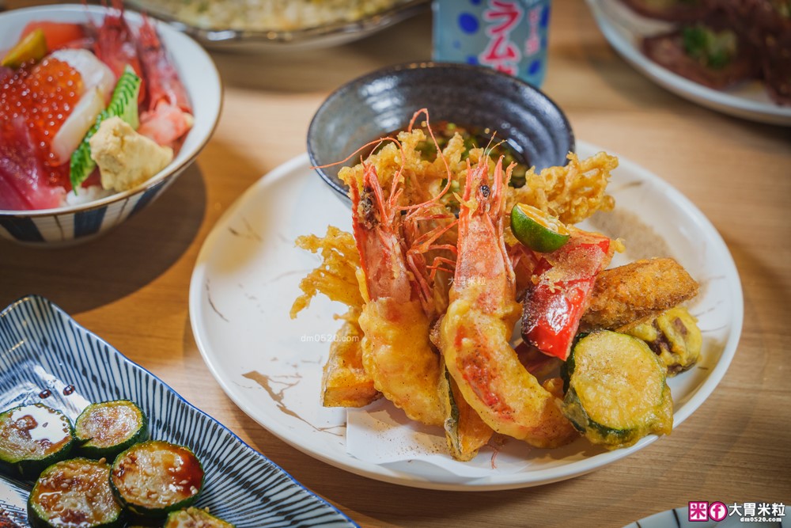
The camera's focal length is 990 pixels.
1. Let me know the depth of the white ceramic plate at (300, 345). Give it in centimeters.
49.1 cm.
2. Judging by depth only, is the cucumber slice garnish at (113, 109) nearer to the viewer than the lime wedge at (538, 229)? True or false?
False.
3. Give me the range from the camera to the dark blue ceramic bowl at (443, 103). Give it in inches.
22.5 in.
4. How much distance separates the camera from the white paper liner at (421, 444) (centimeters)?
43.1 cm.
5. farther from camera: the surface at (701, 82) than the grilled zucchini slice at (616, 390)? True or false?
True.
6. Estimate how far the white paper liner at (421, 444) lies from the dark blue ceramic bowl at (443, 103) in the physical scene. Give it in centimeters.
22.2 cm.
